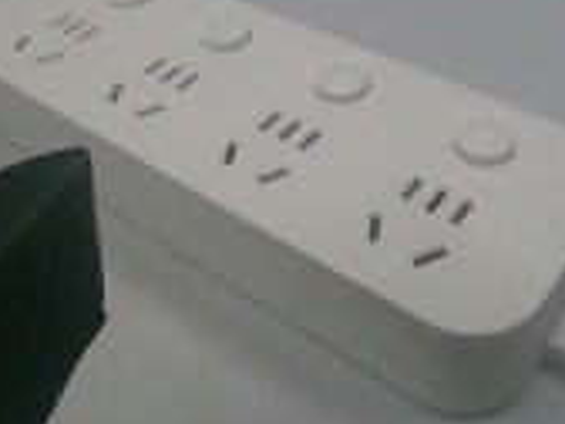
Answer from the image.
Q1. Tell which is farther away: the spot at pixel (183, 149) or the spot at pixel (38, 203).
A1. The spot at pixel (183, 149).

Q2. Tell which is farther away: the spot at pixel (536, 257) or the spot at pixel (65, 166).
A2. The spot at pixel (536, 257).

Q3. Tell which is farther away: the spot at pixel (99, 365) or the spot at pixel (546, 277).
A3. The spot at pixel (99, 365).

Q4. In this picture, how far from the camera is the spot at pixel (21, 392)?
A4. About 7.8 cm.

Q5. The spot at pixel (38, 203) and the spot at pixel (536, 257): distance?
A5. About 10.3 cm.

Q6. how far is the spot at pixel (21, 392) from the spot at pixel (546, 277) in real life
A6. About 10.3 cm.

